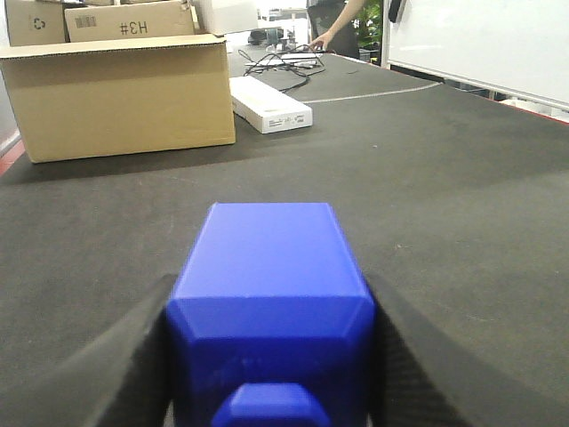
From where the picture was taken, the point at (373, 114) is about 120.1 centimetres away.
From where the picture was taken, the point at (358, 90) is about 149.2 centimetres away.
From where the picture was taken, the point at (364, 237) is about 60.8 centimetres away.
